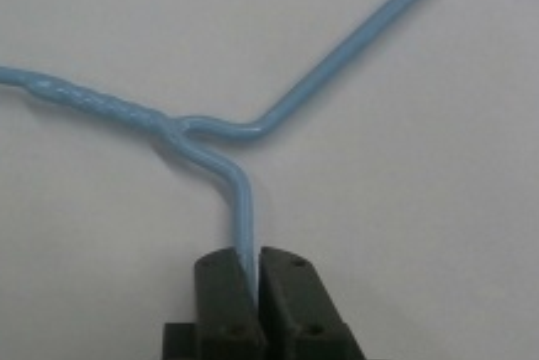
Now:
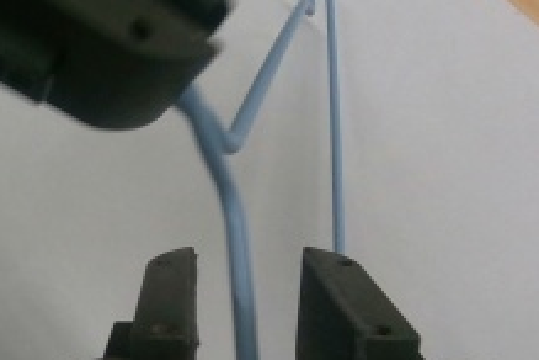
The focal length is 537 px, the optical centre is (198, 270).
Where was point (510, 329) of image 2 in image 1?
out of view
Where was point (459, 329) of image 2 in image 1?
[511, 229]
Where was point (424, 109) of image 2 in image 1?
out of view
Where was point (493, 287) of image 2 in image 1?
out of view
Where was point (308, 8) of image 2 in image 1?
out of view
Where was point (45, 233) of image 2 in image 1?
out of view
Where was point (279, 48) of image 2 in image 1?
out of view
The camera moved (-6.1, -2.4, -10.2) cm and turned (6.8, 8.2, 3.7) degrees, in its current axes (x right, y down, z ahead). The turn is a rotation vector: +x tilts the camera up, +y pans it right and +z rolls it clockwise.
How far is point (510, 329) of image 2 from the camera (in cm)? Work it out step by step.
In image 1: out of view, so can't triangulate
Estimated depth ≈ 23.4 cm
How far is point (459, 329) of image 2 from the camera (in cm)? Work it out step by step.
In image 1: (511, 229)
Lens distortion: small
With the camera's turn undone = (511, 229) rotated by (-6.8, -8.2, -3.7) degrees = (413, 277)
Parallax in y = 277 - 329 = -52 px
Pixels from centre = 277 - 270 = 7 px
Depth = (focal length * move down - pixels from centre * move ahead) / parallax = (537 * (-2.4) - 7 * (-10.2)) / (-52) = (-1288.8 - (-71.4)) / (-52) = -1217.4 / (-52) = 23.4 cm
